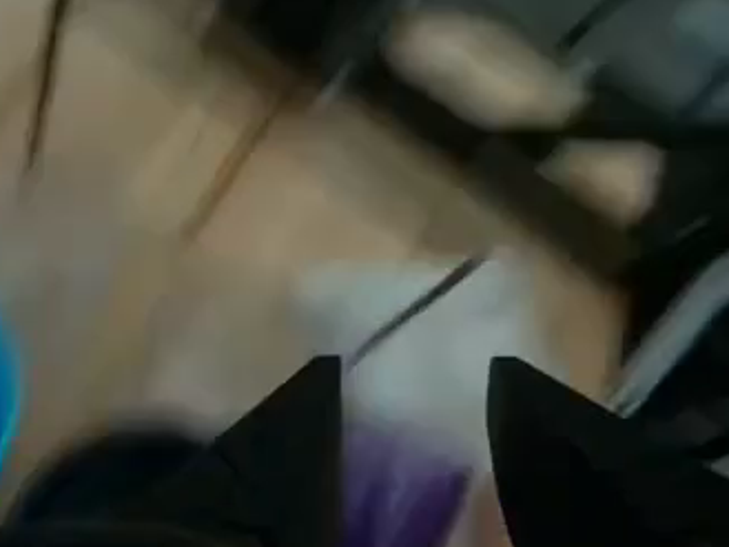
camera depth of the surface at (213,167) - 0.482 m
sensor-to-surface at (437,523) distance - 0.373 m
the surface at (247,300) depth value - 0.405 m
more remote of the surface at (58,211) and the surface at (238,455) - The surface at (58,211)
